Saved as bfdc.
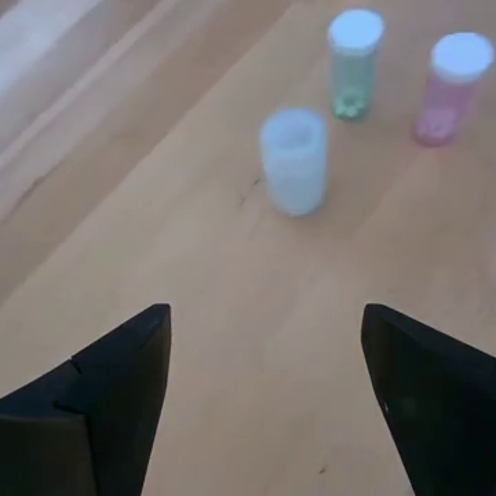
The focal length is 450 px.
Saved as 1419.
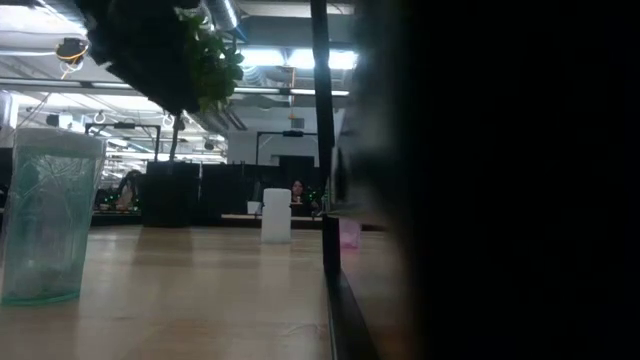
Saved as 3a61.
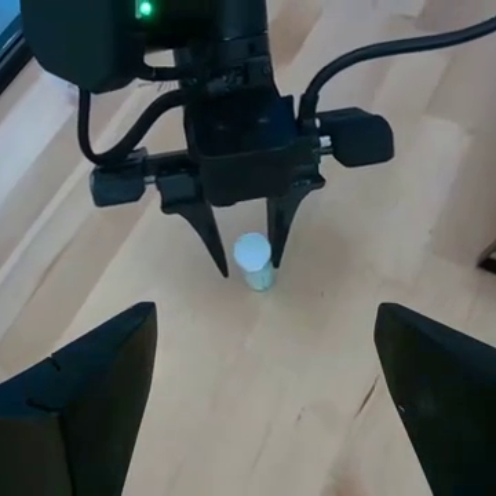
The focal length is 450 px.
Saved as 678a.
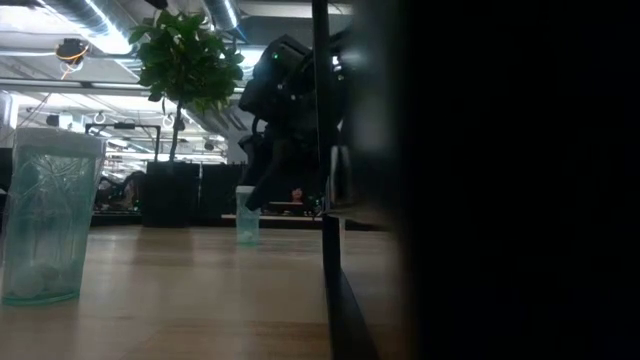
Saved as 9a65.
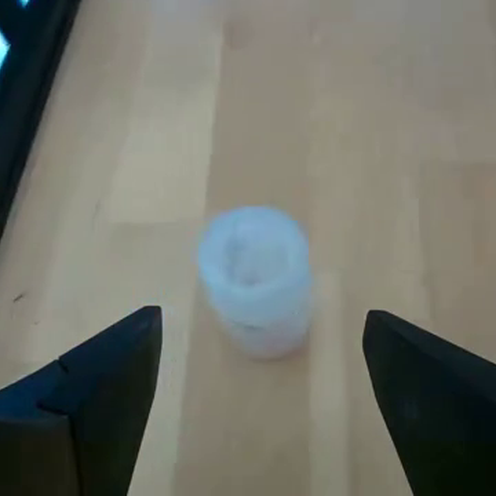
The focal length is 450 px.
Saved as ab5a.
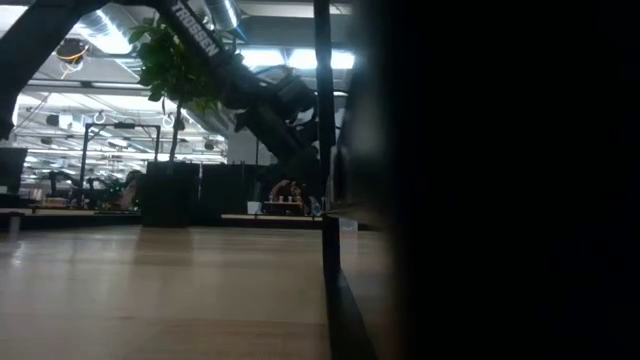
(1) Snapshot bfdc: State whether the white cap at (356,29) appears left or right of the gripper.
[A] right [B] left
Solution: [A]
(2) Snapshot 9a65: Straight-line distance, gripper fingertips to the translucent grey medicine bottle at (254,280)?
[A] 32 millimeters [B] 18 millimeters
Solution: [B]
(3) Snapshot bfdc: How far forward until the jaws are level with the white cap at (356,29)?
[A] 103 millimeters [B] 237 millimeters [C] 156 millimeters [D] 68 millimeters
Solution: [C]
